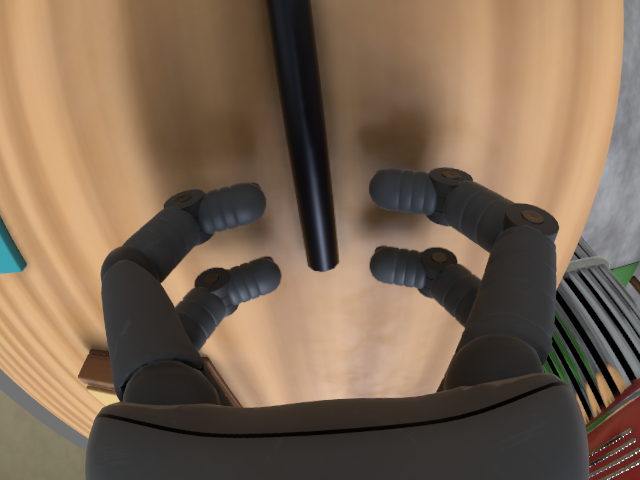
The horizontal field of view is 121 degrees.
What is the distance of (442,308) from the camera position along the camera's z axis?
0.184 meters

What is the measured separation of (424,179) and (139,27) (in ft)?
0.420

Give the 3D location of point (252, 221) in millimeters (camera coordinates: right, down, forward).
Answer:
(-25, -7, 108)

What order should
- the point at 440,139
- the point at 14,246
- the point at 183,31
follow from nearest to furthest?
the point at 183,31 < the point at 440,139 < the point at 14,246

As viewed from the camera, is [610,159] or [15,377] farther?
[610,159]

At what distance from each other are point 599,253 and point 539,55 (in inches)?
71.17

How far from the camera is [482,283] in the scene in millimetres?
62

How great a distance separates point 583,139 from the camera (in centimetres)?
11.6

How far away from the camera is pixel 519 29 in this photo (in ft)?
0.290

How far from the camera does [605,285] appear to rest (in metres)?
0.395

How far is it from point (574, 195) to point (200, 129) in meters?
0.207

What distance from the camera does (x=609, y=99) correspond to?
100mm

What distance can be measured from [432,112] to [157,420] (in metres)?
0.133

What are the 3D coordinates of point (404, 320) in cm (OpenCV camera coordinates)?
(5.6, 5.3, 18.9)

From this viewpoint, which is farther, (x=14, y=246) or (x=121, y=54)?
(x=14, y=246)

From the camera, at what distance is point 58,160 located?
0.375 ft

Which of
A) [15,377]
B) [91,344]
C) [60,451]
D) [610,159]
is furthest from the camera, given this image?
[60,451]

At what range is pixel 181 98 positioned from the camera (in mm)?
106

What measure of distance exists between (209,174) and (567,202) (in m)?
0.200

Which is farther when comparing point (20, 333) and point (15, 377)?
point (15, 377)

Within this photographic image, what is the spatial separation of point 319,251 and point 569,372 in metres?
0.578

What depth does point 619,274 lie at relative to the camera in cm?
126.8

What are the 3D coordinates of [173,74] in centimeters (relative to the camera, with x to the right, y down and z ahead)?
(-5.9, -6.7, 10.0)
